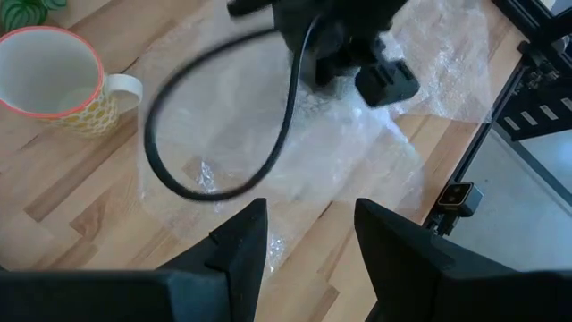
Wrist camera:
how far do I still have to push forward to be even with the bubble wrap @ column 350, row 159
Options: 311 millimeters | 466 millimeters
311 millimeters

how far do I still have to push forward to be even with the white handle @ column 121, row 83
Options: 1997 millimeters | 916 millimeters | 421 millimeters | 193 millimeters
193 millimeters

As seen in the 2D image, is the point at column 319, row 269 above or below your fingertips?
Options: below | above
below

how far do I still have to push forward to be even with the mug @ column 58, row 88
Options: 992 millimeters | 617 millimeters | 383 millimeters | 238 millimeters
238 millimeters

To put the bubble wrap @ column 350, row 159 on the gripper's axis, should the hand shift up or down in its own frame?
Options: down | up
down

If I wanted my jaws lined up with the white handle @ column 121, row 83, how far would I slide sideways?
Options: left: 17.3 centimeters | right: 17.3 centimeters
left: 17.3 centimeters

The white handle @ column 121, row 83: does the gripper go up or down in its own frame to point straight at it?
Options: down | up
up

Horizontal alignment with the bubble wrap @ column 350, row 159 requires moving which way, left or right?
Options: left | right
right

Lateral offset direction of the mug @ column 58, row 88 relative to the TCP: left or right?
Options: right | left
left

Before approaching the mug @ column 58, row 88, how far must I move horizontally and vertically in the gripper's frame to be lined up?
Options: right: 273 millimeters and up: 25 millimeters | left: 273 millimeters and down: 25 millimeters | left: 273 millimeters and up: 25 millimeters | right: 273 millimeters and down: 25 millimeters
left: 273 millimeters and up: 25 millimeters

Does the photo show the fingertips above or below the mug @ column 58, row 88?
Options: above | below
below

